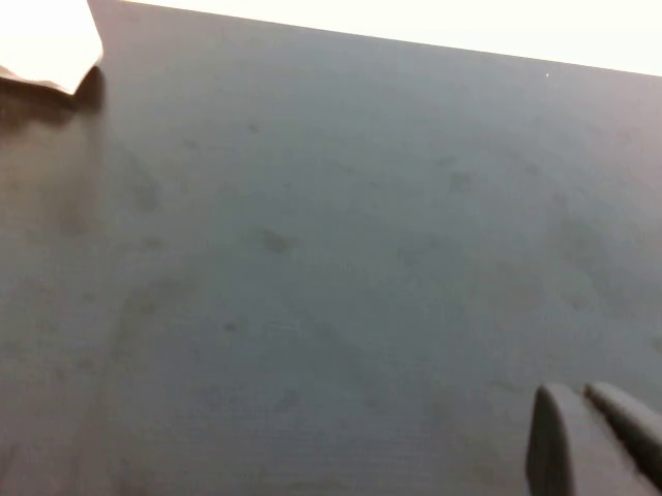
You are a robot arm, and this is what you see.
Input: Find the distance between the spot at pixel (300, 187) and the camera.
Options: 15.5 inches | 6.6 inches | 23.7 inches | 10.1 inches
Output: 15.5 inches
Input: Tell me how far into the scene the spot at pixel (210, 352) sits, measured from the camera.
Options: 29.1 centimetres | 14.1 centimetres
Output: 29.1 centimetres
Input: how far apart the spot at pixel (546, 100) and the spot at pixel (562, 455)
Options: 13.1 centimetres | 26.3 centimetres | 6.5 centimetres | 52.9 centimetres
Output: 52.9 centimetres
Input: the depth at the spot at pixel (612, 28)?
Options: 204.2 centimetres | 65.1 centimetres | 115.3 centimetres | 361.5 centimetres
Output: 65.1 centimetres
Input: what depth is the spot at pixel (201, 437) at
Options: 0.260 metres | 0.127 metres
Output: 0.260 metres
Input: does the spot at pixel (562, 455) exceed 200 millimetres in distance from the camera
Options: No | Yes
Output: No
